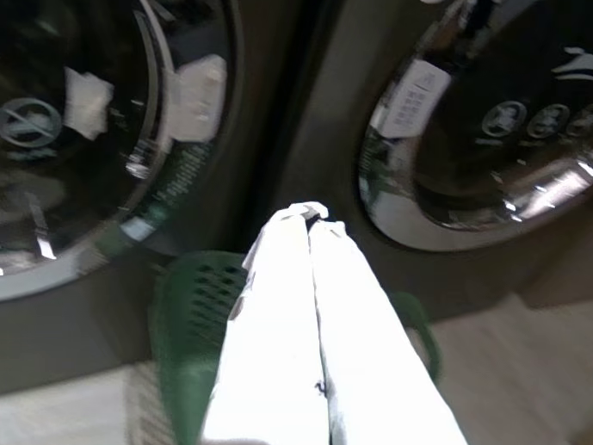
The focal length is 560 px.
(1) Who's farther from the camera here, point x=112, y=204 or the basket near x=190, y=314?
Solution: basket near x=190, y=314
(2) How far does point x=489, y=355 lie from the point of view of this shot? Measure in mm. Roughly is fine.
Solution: 1192
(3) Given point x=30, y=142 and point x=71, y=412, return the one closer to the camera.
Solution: point x=30, y=142
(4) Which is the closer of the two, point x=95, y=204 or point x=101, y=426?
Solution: point x=95, y=204
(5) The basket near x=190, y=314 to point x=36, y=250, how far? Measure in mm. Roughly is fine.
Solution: 237
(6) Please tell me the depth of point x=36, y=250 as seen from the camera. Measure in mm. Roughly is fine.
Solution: 621
